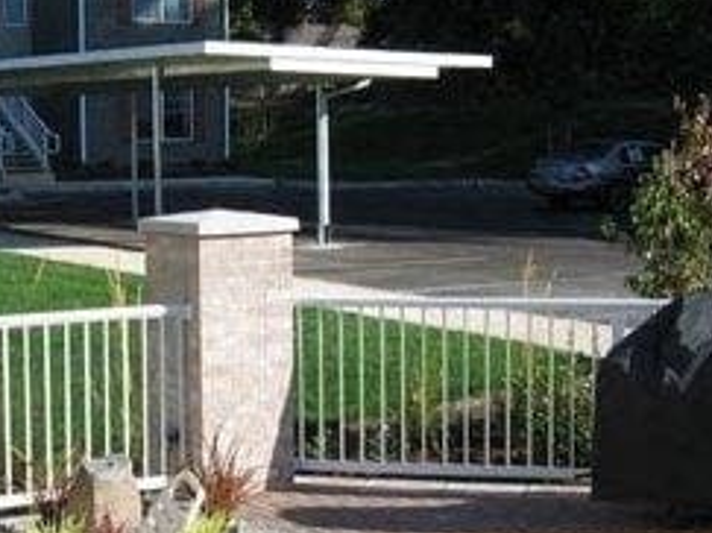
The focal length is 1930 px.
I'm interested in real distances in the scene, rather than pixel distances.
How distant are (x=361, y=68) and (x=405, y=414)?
15.7 meters

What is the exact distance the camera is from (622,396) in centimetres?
938

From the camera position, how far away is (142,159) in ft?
141

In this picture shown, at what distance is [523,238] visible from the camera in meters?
27.8

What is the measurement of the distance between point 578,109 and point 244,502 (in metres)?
39.5

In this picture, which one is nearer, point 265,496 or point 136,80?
point 265,496

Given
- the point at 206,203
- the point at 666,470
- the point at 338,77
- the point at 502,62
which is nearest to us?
the point at 666,470

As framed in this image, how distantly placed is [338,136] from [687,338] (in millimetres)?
43116

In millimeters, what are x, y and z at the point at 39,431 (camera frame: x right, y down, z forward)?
(-1980, 1037, 11965)

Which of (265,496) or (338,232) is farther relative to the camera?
(338,232)

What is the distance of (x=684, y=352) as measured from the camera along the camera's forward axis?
9305mm

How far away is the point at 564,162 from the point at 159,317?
947 inches

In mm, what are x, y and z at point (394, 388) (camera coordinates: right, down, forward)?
(253, 812, 12887)

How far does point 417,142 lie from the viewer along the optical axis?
165ft

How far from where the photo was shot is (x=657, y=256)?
465 inches

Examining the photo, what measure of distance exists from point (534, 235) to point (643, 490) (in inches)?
750

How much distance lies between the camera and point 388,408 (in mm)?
12094

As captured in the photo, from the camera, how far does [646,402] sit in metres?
9.30

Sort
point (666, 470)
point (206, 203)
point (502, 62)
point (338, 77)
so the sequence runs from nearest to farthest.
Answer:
point (666, 470), point (338, 77), point (206, 203), point (502, 62)

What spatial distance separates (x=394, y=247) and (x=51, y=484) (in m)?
17.7

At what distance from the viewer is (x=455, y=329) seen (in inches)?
601

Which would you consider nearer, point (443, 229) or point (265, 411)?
point (265, 411)

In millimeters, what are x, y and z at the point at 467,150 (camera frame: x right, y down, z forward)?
(2800, -2920, 48789)
